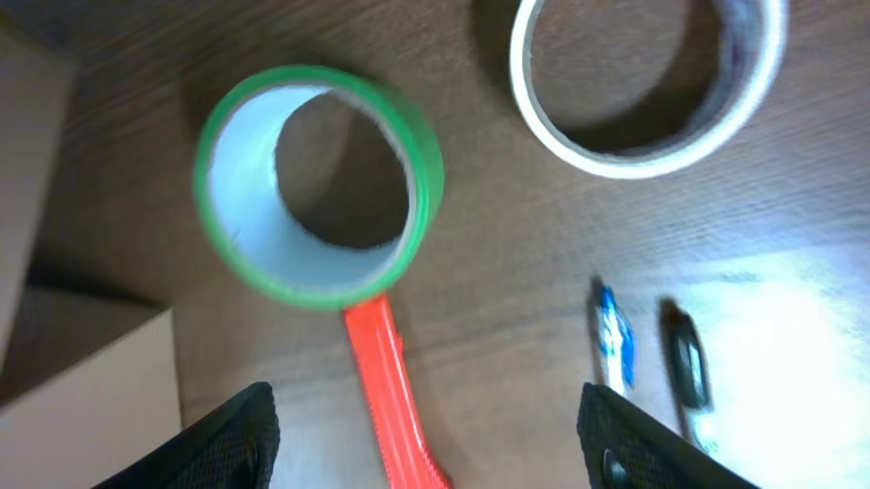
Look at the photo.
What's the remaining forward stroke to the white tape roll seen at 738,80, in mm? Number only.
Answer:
100
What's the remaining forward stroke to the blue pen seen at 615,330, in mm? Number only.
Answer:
101
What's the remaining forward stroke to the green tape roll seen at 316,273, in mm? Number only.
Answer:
95
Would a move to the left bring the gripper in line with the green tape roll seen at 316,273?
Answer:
yes
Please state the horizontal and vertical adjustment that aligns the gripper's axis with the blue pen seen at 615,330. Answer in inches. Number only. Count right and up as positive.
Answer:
(+3.4, -2.1)
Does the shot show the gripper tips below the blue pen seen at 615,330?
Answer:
yes
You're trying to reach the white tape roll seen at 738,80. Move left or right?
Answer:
right
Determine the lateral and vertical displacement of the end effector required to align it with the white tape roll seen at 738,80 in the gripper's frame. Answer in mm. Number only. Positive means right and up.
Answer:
(+113, +59)
